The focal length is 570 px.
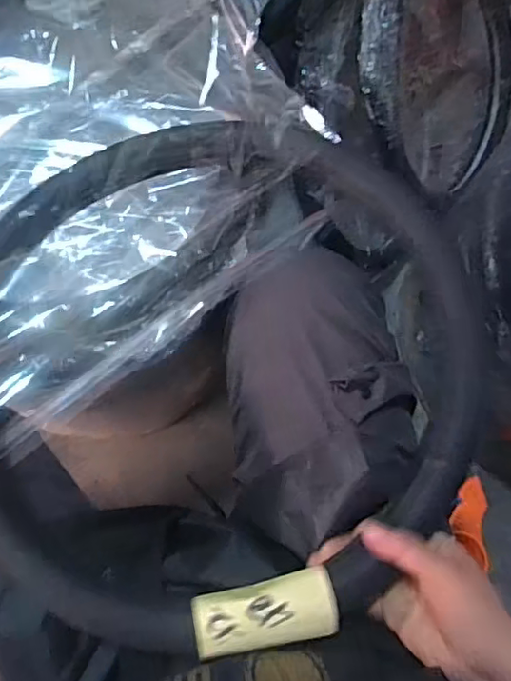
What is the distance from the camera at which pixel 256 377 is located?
0.462 meters

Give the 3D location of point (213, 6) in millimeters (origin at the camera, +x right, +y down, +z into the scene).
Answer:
(-42, -315, 562)

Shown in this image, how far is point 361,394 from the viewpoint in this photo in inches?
16.97

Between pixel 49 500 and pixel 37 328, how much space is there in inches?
5.46

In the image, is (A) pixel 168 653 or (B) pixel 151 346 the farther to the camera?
(B) pixel 151 346

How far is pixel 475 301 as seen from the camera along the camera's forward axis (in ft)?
2.349

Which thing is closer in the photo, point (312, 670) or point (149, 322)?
point (312, 670)

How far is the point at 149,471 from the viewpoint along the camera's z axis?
84.2cm

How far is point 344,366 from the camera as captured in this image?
43.2 cm

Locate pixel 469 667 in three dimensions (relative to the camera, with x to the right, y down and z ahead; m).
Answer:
(0.128, 0.197, 0.343)

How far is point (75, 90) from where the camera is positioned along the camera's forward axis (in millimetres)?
589

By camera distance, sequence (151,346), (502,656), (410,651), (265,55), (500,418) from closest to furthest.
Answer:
(502,656), (410,651), (151,346), (265,55), (500,418)

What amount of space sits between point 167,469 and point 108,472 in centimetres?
8.9

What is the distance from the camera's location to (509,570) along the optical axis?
0.905 meters

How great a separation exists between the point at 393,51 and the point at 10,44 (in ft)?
1.539

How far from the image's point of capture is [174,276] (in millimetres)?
494

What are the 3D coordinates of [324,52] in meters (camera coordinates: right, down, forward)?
(0.077, -0.328, 0.690)

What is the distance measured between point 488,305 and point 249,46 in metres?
0.392

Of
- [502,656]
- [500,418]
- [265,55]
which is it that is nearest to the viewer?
[502,656]

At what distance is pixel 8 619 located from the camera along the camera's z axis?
1.256 ft

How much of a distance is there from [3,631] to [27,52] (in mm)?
540

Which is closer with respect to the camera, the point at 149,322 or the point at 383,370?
the point at 383,370

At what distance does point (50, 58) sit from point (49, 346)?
0.325 m
